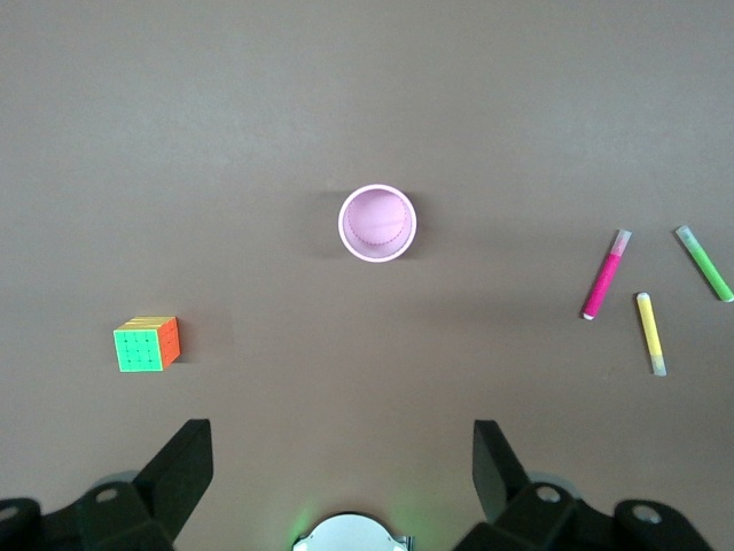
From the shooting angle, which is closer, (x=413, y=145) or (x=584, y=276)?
(x=413, y=145)

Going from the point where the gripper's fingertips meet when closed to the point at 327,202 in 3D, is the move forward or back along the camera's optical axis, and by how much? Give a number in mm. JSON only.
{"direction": "forward", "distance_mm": 440}

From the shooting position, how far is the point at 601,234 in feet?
2.02

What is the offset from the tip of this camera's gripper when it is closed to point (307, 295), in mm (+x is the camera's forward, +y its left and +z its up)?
(471, 78, 41)

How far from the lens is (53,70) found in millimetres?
567

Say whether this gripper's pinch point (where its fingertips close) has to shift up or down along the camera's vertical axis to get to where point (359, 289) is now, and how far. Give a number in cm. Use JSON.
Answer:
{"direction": "up", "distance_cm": 4.9}

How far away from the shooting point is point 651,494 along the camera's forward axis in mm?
710

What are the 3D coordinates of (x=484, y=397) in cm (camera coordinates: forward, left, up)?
(67.1, -17.3, -17.8)

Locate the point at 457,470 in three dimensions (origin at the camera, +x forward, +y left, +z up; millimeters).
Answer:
(700, -138, -300)

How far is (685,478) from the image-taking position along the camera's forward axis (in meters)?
0.70

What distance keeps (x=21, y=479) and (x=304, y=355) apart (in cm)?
50.9

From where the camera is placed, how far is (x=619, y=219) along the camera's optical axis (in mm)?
610

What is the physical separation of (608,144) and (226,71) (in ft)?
1.67

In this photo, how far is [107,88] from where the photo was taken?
1.877 feet

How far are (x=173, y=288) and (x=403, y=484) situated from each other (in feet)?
1.52

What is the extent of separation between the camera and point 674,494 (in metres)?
0.71

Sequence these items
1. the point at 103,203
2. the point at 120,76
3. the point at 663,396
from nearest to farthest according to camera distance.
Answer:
the point at 120,76
the point at 103,203
the point at 663,396

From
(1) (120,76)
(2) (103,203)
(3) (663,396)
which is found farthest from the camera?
(3) (663,396)

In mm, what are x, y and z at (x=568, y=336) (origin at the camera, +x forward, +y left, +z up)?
(649, -291, -83)

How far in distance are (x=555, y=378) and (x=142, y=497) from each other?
653 mm

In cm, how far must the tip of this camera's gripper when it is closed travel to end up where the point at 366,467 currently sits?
58.4

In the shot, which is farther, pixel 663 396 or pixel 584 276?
pixel 663 396

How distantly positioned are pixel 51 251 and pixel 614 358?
82.9 centimetres

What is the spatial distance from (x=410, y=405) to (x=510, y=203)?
0.33 m

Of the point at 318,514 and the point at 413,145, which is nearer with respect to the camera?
the point at 413,145

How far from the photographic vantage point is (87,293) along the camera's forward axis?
63.5 cm

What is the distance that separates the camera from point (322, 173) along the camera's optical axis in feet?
1.96
